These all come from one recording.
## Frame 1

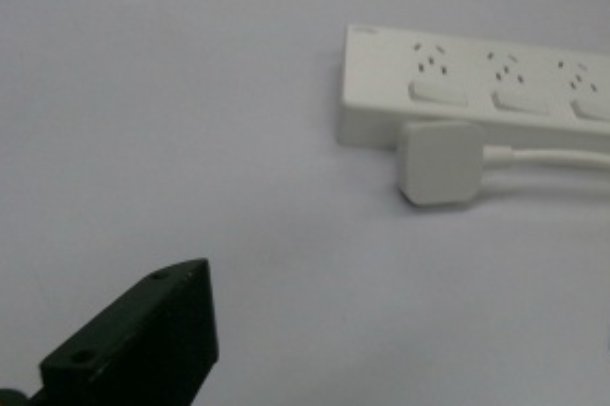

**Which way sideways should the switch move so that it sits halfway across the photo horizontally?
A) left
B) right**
A

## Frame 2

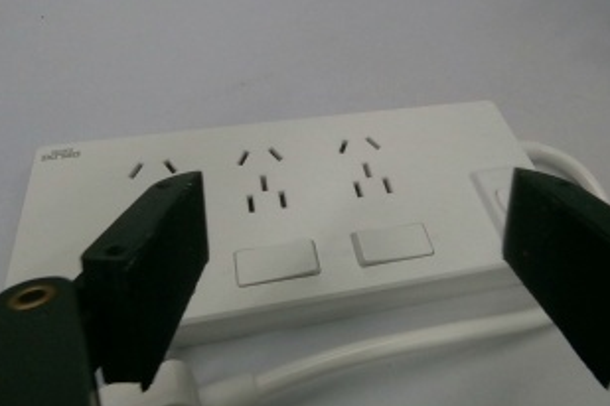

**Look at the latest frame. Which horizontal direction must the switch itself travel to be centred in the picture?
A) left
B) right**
A

